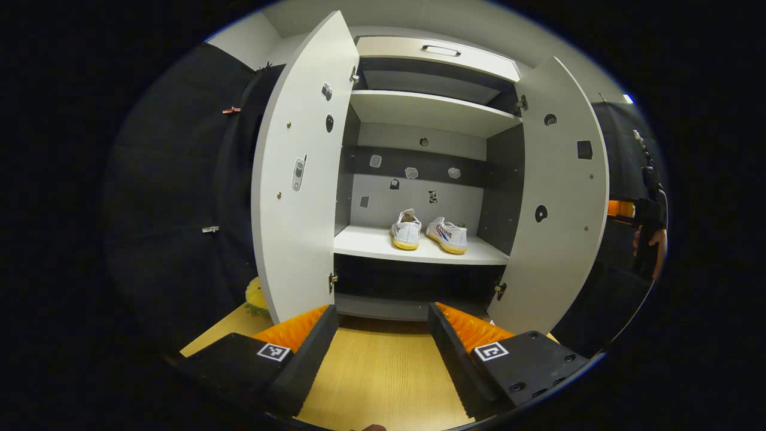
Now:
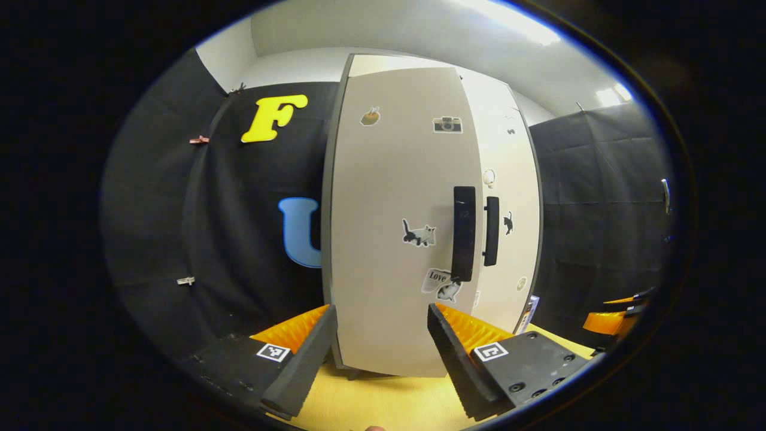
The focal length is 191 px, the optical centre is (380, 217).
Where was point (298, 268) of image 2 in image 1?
hidden
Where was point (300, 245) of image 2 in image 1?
hidden
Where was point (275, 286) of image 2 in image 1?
hidden
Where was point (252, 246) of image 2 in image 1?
hidden
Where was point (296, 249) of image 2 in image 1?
hidden
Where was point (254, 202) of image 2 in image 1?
hidden
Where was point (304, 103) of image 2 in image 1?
hidden
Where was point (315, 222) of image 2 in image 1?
hidden
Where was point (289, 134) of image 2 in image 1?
hidden
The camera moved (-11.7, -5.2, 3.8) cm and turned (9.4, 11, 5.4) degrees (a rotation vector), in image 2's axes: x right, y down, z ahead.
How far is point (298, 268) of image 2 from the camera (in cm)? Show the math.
Match in image 1: hidden, so can't triangulate
Estimated depth ≈ 66.3 cm
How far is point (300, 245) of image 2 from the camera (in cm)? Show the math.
Match in image 1: hidden, so can't triangulate
Estimated depth ≈ 67.1 cm
